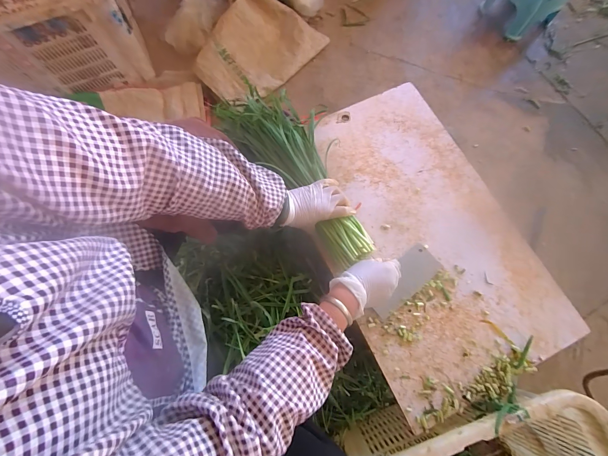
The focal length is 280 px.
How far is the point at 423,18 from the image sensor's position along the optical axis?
1.29m

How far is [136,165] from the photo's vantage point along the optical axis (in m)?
0.32

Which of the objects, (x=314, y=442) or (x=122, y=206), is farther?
(x=314, y=442)

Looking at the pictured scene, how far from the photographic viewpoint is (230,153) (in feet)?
1.50

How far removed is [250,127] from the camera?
63.2 cm

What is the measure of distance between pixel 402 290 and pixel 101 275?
0.50 m

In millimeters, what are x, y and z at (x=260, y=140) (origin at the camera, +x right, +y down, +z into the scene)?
(-96, -192, 621)

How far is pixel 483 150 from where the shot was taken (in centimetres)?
105.8

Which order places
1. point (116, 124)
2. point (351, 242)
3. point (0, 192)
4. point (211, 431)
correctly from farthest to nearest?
point (351, 242) > point (116, 124) > point (211, 431) > point (0, 192)

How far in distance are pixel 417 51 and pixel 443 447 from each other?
1.37m

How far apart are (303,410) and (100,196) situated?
32.7 centimetres

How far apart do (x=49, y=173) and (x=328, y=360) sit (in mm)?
362

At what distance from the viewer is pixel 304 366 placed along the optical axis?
0.35m

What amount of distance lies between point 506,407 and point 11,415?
0.66 metres

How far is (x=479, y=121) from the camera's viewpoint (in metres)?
1.09

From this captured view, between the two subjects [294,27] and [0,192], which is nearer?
[0,192]

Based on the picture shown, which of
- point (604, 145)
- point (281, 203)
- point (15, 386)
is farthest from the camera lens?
point (604, 145)

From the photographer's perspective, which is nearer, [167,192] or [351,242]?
[167,192]

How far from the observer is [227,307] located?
0.58 metres

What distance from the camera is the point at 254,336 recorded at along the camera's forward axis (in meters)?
0.55

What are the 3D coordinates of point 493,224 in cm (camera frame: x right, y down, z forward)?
(41.6, -0.7, 62.3)

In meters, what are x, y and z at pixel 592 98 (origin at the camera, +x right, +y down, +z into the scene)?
(1.151, -0.518, 1.131)

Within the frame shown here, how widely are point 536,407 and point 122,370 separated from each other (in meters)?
0.63
